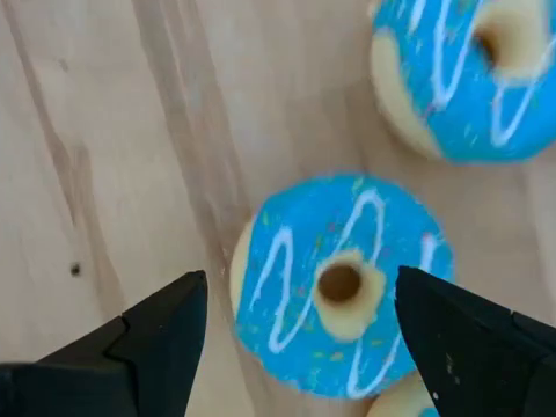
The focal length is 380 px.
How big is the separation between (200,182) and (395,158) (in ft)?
0.27

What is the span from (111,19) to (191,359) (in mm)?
128

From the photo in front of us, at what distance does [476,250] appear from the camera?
165mm

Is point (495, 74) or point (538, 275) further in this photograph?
point (538, 275)

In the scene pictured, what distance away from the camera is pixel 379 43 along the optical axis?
13.6cm

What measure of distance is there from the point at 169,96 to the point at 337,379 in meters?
0.12

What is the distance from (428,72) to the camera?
12.6 cm

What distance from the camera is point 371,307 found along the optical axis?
13.5 cm

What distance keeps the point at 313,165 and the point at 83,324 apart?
114 mm

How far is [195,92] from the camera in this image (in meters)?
0.15

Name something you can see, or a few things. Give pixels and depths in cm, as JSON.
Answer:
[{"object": "blue-iced donut", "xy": [338, 291], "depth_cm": 13.9}]

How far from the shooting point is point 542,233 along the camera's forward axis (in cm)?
16.8

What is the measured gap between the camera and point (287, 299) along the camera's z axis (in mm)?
128

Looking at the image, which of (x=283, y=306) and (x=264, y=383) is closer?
(x=283, y=306)

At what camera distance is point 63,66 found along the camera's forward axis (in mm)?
140

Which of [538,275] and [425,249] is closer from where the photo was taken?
[425,249]

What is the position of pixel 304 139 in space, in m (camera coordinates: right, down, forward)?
(0.010, -0.028, 0.153)

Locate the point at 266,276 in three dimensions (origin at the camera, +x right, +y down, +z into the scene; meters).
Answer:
(-0.004, 0.023, 0.127)
